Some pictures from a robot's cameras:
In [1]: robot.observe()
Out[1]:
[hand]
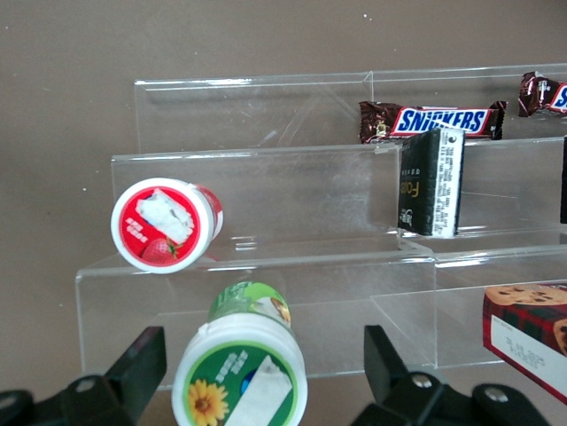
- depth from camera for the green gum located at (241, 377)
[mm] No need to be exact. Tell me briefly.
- 133 mm.
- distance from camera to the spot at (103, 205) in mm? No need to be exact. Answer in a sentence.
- It's about 355 mm away.
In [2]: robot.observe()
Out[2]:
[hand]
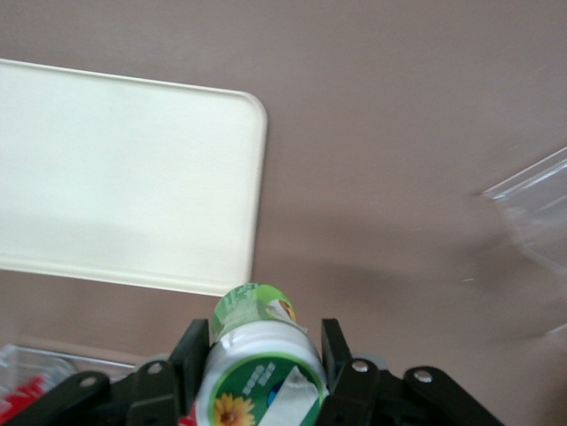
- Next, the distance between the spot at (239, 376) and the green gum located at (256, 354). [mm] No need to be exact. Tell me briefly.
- 11 mm or so.
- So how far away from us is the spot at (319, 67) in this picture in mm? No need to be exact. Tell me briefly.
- Estimated at 408 mm.
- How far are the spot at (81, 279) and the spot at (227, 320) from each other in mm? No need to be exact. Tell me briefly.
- Best guess: 409 mm.
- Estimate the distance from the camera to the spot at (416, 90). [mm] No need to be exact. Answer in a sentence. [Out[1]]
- The depth is 370 mm.
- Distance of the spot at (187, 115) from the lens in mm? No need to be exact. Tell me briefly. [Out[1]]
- 356 mm.
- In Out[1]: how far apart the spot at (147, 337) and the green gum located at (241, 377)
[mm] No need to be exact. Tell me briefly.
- Roughly 39 mm.
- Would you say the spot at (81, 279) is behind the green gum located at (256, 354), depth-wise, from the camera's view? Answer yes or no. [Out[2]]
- yes
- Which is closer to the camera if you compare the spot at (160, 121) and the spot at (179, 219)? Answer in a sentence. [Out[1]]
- The spot at (179, 219) is in front.
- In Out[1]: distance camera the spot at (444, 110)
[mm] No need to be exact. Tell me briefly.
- 324 mm.
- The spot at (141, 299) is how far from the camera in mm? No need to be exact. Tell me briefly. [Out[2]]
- Depth: 480 mm.
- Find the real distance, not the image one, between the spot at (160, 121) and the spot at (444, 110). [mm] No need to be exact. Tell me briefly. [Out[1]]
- 283 mm
